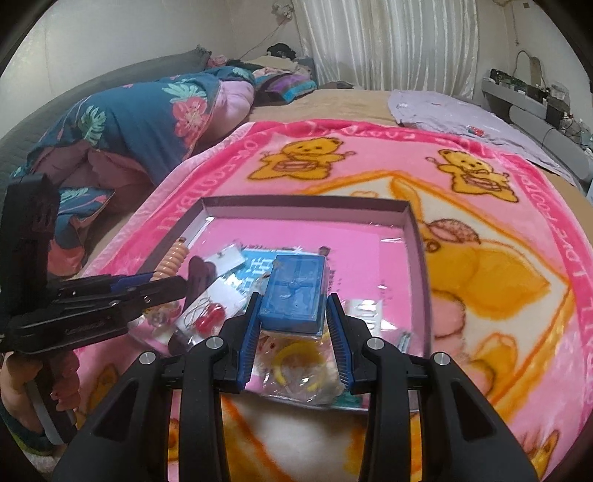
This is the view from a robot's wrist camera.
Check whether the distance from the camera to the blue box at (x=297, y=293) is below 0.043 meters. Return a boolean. False
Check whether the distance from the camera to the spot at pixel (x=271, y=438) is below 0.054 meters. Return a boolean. False
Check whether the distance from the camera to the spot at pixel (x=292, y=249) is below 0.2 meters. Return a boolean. False
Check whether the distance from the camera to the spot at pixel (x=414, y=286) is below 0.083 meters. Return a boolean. False
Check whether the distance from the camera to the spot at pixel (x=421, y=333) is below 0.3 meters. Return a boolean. True
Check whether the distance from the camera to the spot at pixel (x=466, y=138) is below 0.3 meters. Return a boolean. False
